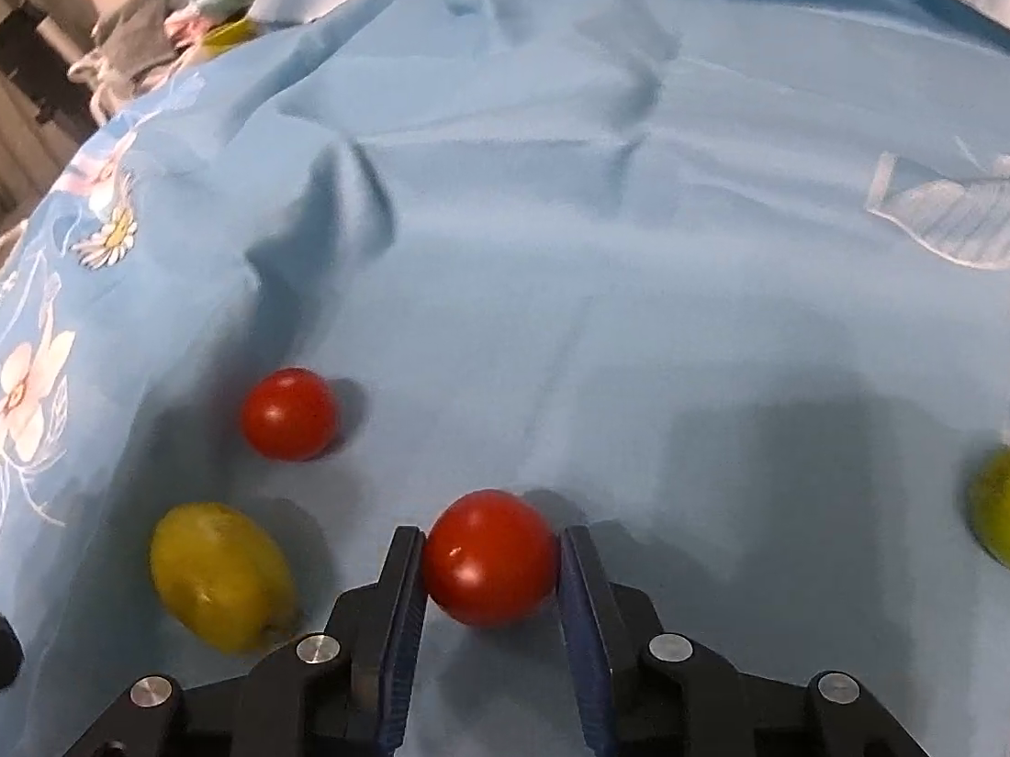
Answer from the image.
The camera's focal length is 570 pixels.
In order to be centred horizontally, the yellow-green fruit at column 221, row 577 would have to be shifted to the right.
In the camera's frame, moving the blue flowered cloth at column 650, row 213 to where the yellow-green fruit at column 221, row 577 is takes 11.4 cm left, 10.2 cm down and 5.8 cm back.
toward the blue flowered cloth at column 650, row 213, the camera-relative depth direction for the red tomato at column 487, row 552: farther
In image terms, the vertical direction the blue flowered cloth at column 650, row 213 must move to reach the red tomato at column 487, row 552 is down.
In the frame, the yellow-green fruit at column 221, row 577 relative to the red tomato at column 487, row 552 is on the left.
